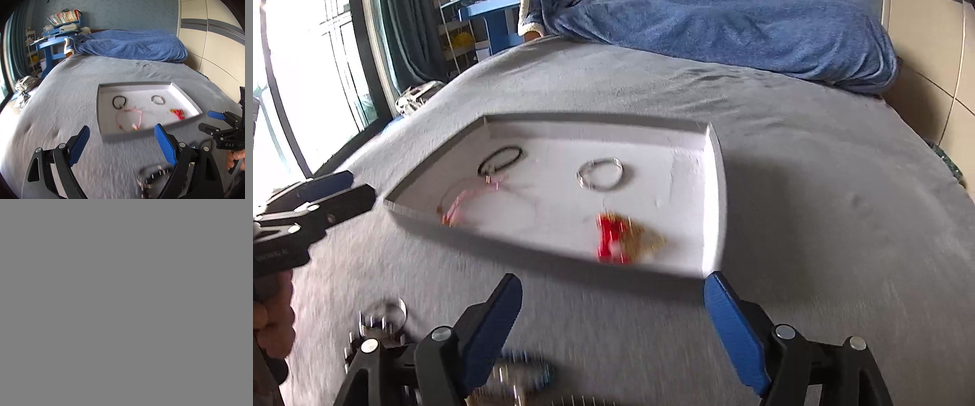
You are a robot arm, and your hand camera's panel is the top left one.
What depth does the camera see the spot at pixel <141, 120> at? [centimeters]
22.8
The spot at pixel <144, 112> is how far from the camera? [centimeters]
25.3
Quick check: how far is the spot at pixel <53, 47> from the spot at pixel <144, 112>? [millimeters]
2035
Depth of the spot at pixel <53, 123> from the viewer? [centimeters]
19.4
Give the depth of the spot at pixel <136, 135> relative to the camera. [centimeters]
17.6
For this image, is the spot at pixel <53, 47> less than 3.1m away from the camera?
yes
